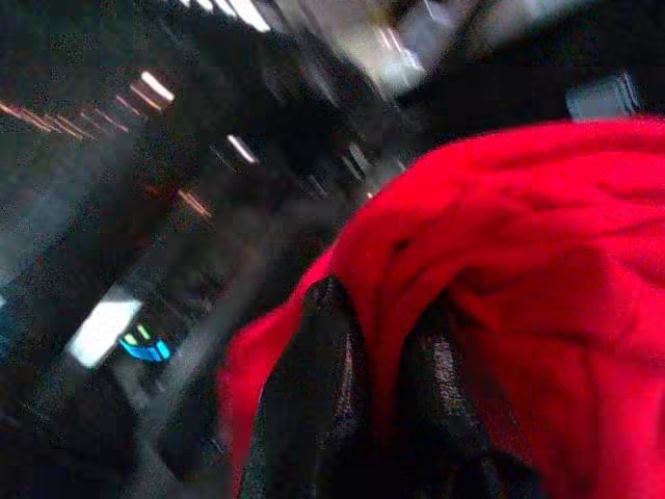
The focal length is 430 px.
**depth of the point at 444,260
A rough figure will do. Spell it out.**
seventy-two millimetres

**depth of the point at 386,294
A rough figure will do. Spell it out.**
seventy-four millimetres

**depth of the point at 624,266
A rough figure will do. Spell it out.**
seventy-five millimetres

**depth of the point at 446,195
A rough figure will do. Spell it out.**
seventy-eight millimetres

